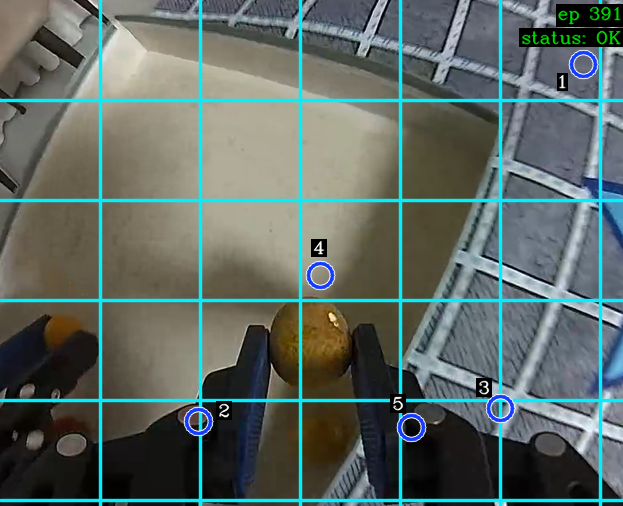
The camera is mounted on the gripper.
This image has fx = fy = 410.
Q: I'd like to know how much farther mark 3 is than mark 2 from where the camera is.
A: By about 61 millimetres.
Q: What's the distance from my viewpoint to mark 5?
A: Depth: 75 millimetres.
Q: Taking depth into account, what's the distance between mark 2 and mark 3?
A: Somewhere around 116 millimetres.
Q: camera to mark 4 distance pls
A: About 162 millimetres from the camera.
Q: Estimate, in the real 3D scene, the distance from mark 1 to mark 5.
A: Roughly 179 millimetres.
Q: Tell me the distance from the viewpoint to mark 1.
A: About 146 millimetres.
